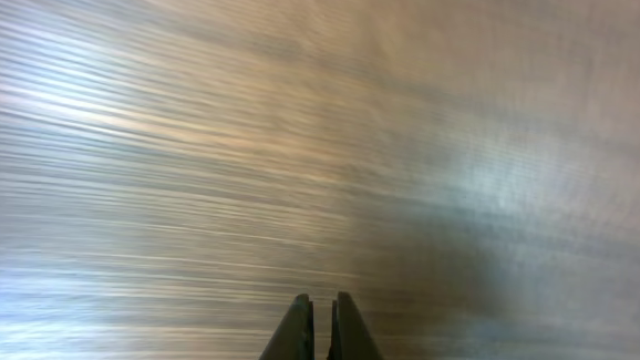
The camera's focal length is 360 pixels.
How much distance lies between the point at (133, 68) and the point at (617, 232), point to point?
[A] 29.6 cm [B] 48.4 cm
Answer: [A]
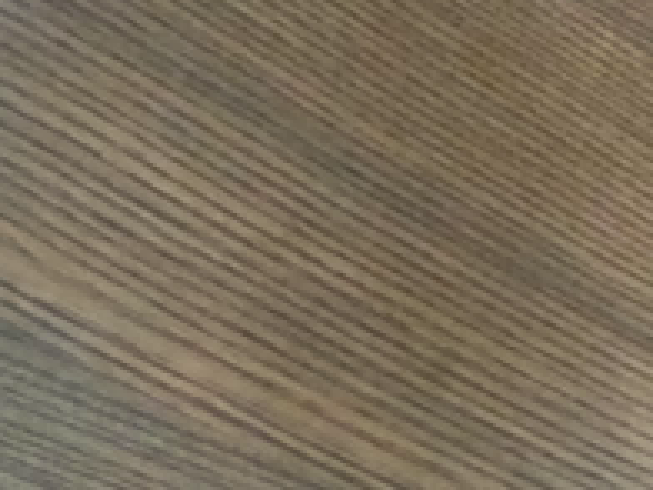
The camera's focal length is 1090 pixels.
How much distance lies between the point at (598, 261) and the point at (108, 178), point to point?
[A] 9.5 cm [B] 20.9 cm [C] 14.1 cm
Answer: [A]
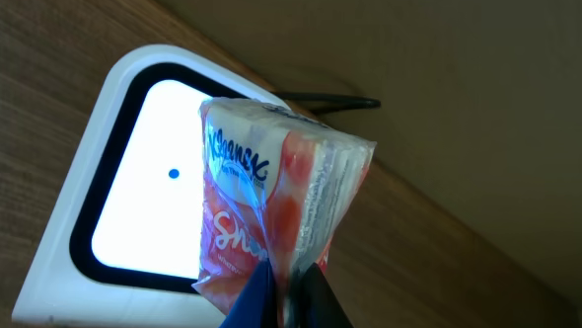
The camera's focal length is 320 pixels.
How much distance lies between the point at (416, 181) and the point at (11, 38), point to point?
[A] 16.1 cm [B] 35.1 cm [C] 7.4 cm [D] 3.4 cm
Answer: [B]
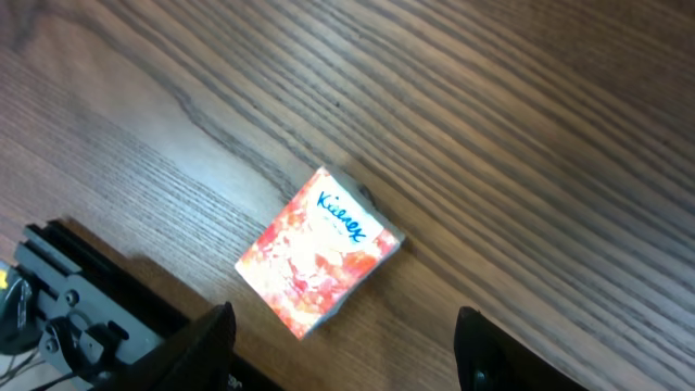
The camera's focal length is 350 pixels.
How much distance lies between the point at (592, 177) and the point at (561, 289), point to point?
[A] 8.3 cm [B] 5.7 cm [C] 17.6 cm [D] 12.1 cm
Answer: [B]
